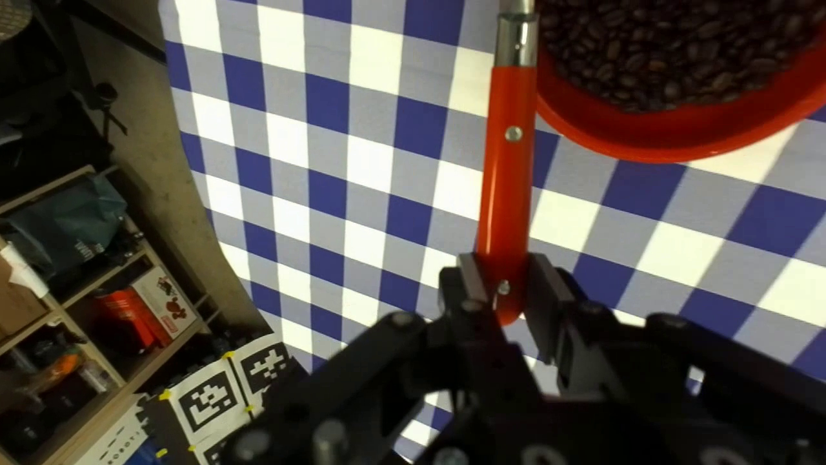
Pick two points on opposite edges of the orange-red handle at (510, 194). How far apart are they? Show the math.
True size ≈ 1.6 cm
Edges: (482, 193), (530, 196)
Size in the image = √((530 − 482)² + (196 − 193)²) = 48 px
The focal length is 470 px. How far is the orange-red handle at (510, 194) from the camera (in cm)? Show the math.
Depth = focal length × true size ÷ size in the image = 470 × 1.6 ÷ 48 = 15.7 cm
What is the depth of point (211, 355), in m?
1.730
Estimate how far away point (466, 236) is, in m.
0.403
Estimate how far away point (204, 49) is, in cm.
40.7
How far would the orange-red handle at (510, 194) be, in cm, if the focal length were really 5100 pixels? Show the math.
Depth = focal length × true size ÷ size in the image = 5100 × 1.6 ÷ 48 = 170.0 cm
